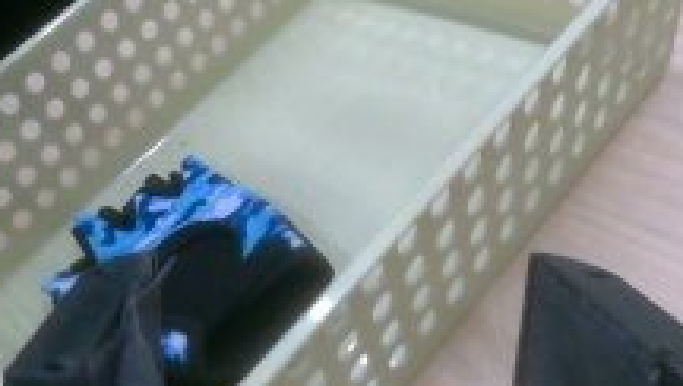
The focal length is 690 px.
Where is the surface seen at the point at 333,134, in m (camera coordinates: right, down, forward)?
(-0.004, -0.027, 0.327)

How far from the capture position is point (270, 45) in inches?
15.07

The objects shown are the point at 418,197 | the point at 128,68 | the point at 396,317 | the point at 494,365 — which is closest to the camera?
the point at 418,197

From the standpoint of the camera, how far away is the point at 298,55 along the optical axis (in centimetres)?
37.2

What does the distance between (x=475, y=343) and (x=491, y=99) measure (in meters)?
0.119

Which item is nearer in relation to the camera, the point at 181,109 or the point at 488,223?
the point at 488,223

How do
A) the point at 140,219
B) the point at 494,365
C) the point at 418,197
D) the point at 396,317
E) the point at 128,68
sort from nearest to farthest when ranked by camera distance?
the point at 418,197 < the point at 396,317 < the point at 494,365 < the point at 140,219 < the point at 128,68

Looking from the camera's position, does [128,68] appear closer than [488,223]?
No

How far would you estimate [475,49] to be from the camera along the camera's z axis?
0.337 meters

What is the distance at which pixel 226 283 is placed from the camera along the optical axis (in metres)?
0.249

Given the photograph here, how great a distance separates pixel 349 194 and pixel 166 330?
0.335ft

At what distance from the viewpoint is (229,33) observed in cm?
36.6

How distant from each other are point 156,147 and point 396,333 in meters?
0.193

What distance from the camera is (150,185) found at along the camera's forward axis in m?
0.303

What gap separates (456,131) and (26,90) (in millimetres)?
190

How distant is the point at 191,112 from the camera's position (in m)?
0.363

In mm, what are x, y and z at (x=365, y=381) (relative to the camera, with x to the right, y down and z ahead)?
(7, 58, 209)

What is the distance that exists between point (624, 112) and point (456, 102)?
69 millimetres

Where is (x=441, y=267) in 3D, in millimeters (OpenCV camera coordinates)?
(30, 23, 214)

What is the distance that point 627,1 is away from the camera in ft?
0.765

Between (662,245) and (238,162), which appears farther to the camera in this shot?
(238,162)

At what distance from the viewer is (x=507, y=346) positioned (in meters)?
0.239

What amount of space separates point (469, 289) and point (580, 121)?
0.070 metres
